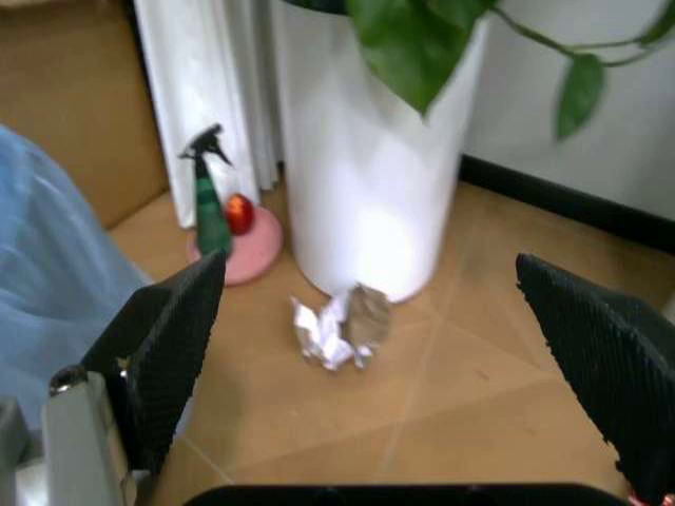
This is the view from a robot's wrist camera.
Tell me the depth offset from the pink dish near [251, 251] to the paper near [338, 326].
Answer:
-17.9 centimetres
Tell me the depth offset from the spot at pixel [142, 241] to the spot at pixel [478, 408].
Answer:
-27.2 centimetres
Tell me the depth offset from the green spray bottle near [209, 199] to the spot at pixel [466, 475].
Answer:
-21.8 centimetres
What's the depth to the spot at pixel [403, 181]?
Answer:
56.4 centimetres
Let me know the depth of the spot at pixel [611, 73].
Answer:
73.6 centimetres
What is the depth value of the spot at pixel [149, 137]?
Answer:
88.3 centimetres
